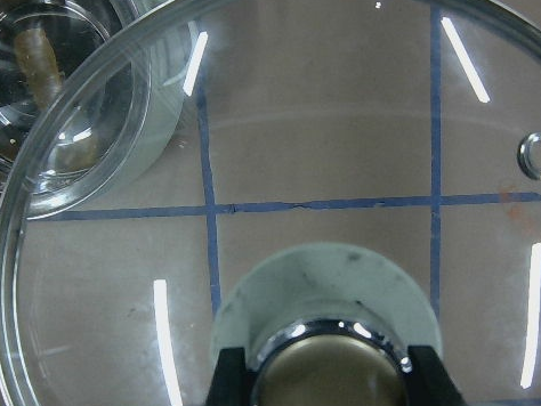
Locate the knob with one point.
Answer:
(328, 384)

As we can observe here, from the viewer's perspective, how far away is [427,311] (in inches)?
6.14

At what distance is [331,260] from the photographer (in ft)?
0.504

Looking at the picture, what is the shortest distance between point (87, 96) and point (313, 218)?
430 millimetres

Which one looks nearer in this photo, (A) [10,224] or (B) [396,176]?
(A) [10,224]

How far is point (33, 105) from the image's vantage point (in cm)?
50.8

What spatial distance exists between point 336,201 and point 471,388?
0.217 metres

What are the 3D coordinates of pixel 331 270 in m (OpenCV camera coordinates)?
(0.018, 0.020, 0.153)

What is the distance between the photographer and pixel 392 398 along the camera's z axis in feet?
0.434

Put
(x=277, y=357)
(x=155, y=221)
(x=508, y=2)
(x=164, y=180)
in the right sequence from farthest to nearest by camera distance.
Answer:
1. (x=508, y=2)
2. (x=155, y=221)
3. (x=164, y=180)
4. (x=277, y=357)

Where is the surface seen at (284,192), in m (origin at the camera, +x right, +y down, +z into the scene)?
(0.015, -0.011, 0.555)

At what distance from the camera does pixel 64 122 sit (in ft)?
0.477

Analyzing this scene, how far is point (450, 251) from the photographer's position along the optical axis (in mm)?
558

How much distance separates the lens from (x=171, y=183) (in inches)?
16.97

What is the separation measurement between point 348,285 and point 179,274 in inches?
13.05

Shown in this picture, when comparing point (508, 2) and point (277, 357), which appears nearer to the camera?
point (277, 357)

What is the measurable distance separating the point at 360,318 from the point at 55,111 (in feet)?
0.319

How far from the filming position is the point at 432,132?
533 millimetres
